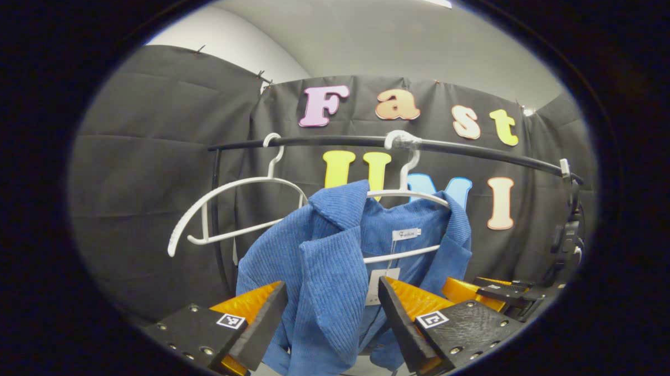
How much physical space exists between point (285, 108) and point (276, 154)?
38.6cm

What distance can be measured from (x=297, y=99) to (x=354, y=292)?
1.22 m

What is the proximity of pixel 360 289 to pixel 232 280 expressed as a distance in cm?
112.7

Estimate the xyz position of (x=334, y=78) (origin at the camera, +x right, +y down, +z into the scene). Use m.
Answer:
(0.002, -0.846, 0.993)

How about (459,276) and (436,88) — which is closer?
(459,276)

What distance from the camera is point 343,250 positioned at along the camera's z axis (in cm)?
14.2

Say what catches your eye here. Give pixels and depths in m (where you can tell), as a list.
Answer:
- black rail (466, 151): 0.203 m
- white hanger (404, 191)
- empty hanger (226, 211)

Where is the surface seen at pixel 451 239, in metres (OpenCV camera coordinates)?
(0.192, 0.094, 0.235)

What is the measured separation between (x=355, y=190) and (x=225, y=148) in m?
0.40

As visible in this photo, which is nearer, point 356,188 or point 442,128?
point 356,188

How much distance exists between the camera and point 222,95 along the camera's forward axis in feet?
2.75

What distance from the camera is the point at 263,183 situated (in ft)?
3.12

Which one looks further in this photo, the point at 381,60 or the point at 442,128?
the point at 381,60

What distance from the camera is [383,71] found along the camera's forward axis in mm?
2087

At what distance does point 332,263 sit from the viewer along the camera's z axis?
13.4 cm

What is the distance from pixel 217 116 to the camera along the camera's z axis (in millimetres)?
828

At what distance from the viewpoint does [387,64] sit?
188.8 cm

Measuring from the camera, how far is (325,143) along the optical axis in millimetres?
295
